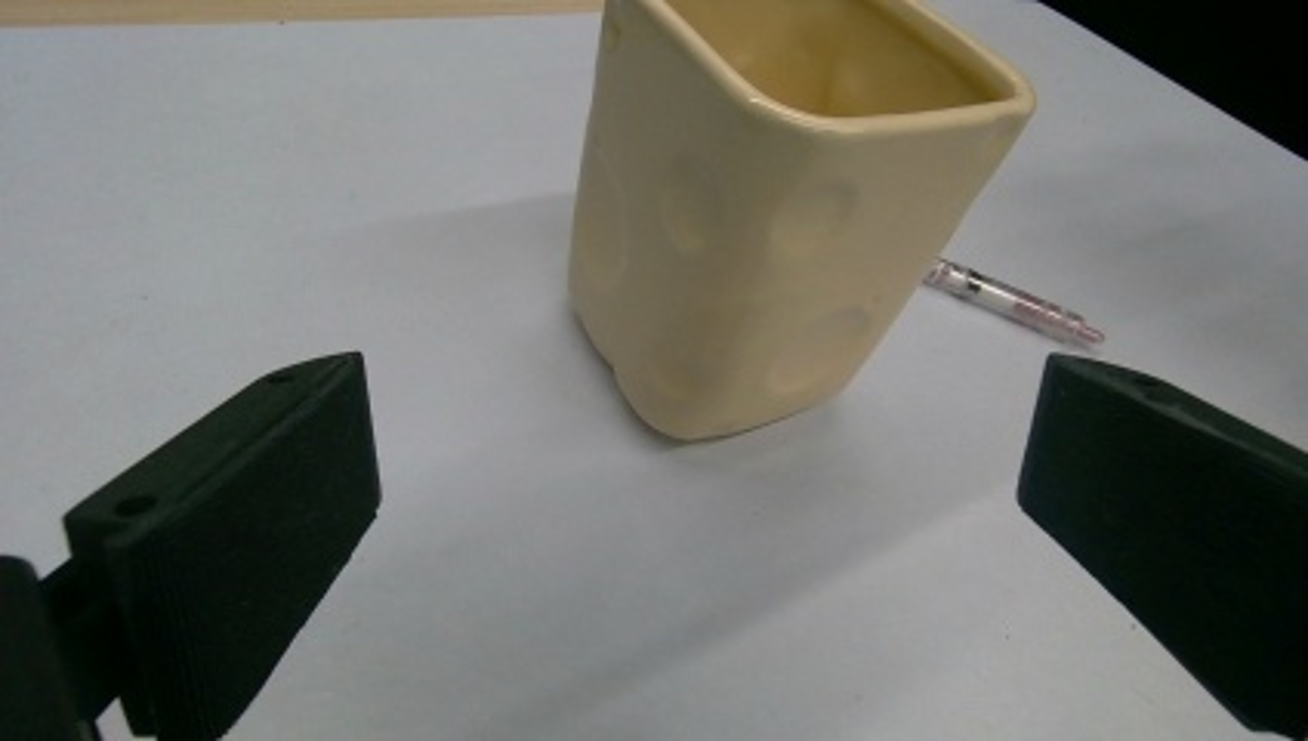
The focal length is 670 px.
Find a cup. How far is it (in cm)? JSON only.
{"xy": [788, 217], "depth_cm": 13.7}
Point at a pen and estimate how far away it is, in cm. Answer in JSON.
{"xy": [1013, 297], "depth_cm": 27.3}
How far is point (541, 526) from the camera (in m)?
0.180
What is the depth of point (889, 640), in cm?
17.9
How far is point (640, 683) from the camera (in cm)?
16.0
